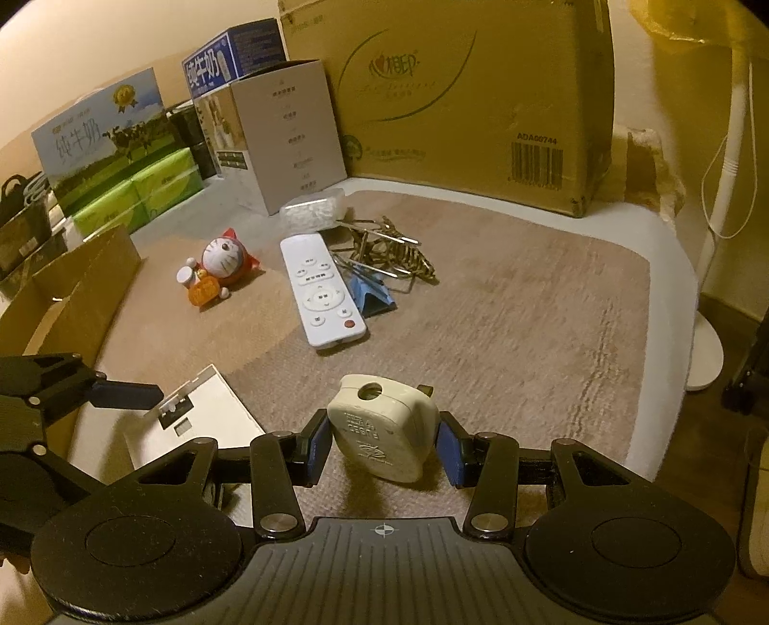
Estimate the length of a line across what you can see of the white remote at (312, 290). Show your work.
Physical size ≈ 3.9 cm
Edges: (294, 297), (343, 281)
Apparent size = √((343 − 294)² + (297 − 281)²) = 52 px
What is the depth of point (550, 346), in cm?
20.7
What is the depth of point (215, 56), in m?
0.400
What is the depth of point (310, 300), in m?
0.257
